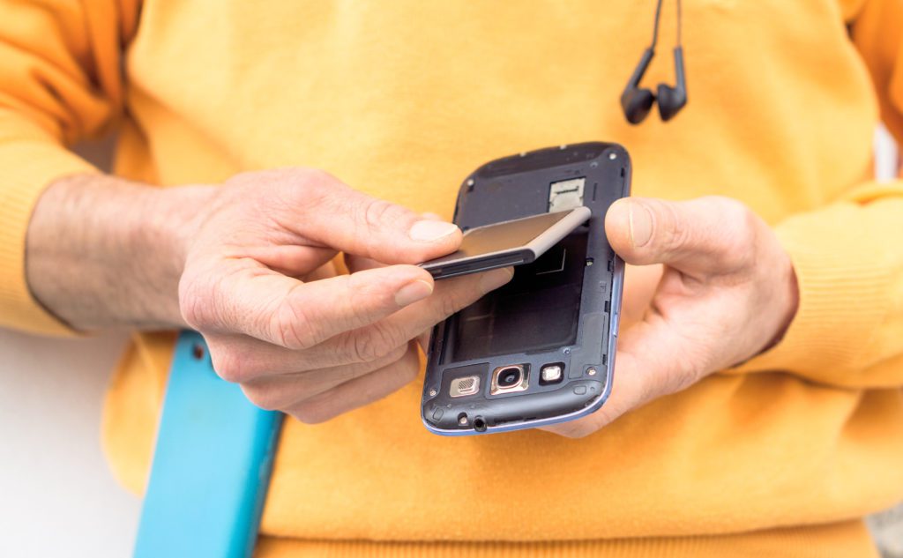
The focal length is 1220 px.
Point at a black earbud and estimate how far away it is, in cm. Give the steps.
Location: (637, 94)
Endpoints: (633, 122), (645, 48)
Size in pixels = sqrt((645 - 633)**2 + (122 - 48)**2) = 75 px
Real size ~ 3.5 cm
Distance = focal length * real size / size in pixels = 1220 * 3.5 / 75 = 56.9 cm
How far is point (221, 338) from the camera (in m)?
0.487
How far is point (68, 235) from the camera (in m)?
0.581
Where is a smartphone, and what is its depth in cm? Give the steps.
Location: (538, 305)
Endpoints: (495, 430), (581, 145)
Size in pixels = sqrt((581 - 495)**2 + (430 - 145)**2) = 298 px
Real size ~ 12.1 cm
Distance = focal length * real size / size in pixels = 1220 * 12.1 / 298 = 49.5 cm
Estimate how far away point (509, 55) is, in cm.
57.0
